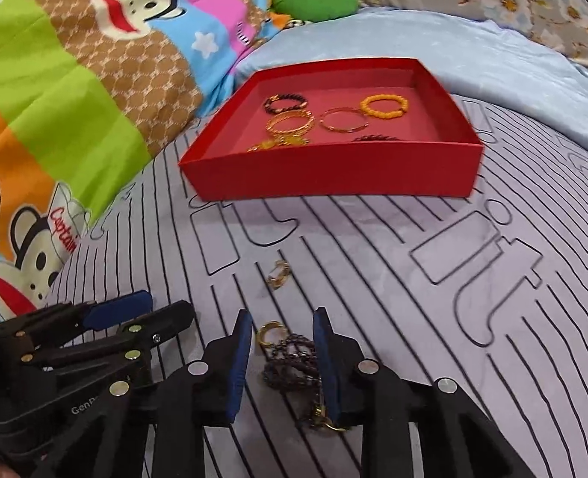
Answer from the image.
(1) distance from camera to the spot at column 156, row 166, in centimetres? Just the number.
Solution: 31.9
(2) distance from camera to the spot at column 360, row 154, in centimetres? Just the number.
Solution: 17.0
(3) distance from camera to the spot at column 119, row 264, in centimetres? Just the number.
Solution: 22.1
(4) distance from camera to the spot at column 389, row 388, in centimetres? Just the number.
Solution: 6.5
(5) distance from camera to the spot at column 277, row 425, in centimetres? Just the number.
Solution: 11.8
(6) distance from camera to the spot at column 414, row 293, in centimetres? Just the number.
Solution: 14.7
